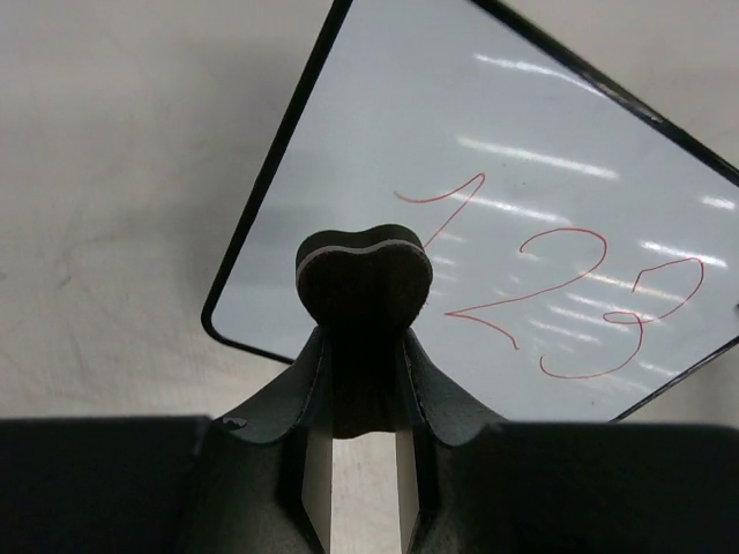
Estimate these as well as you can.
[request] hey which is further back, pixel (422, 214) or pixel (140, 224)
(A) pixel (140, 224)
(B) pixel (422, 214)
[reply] (A) pixel (140, 224)
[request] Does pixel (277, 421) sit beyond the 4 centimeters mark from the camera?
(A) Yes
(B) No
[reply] (A) Yes
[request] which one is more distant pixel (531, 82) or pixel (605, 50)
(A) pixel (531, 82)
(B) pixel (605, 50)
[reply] (B) pixel (605, 50)
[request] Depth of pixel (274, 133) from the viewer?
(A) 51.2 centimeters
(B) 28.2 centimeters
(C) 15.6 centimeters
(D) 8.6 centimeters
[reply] (B) 28.2 centimeters
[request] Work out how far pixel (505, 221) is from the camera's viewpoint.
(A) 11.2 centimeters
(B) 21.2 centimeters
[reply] (B) 21.2 centimeters
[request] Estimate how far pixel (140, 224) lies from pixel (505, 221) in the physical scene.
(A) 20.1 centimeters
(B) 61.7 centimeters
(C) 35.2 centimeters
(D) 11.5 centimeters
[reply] (A) 20.1 centimeters
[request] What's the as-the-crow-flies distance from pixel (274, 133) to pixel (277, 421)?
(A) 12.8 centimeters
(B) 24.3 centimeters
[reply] (B) 24.3 centimeters
